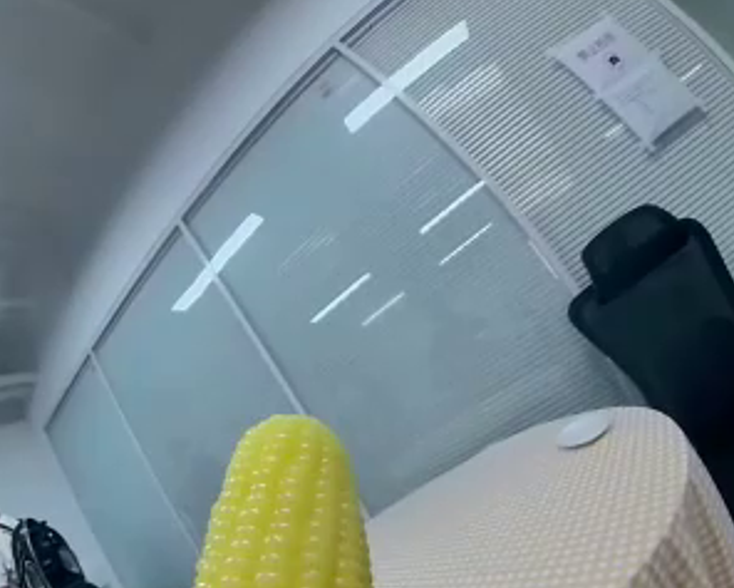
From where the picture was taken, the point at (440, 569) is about 0.57 meters away.
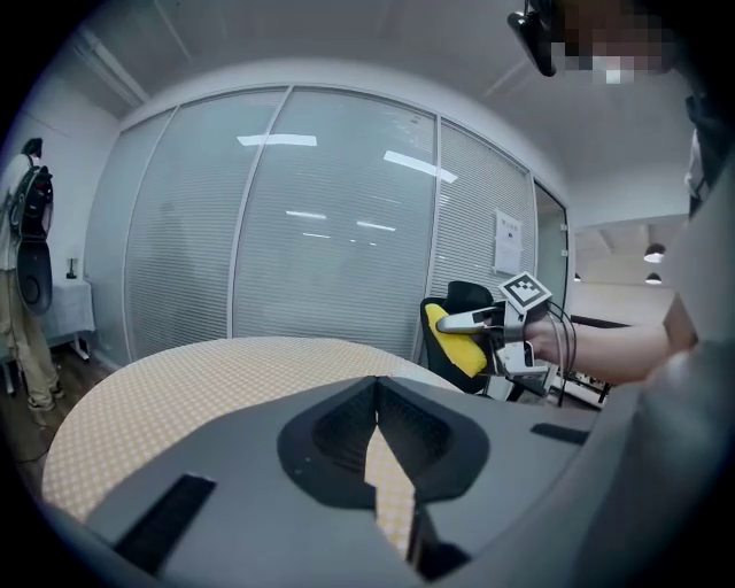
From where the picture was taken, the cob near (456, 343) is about 0.26 meters away.
